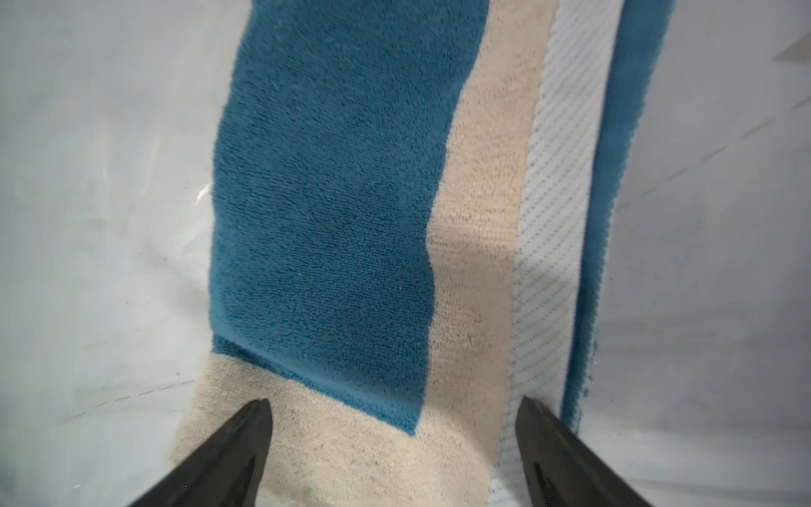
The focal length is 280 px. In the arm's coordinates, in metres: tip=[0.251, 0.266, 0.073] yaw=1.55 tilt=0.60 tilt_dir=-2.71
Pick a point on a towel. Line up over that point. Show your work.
Towel: at (334, 219)
Where the gripper would land: (419, 382)
Error right in the image ≈ -0.030 m
Error up in the image ≈ 0.065 m
Image right, in the arm's axes = (cos(yaw), sin(yaw)) = (cos(1.55), sin(1.55)) = (0.021, 1.000)
Image up, in the arm's axes = (-sin(yaw), cos(yaw)) = (-1.000, 0.021)
Move = error right × image right + error up × image up = -0.030 × (0.021, 1.000) + 0.065 × (-1.000, 0.021) = (-0.066, -0.029) m
Target = tip + move = (0.251, 0.266) + (-0.066, -0.029) = (0.185, 0.237) m
Distance to move = √((-0.066)² + (-0.029)²) = 0.072 m
Lined up before the move (within 0.02 m)? 0.072 ≥ 0.02, so no
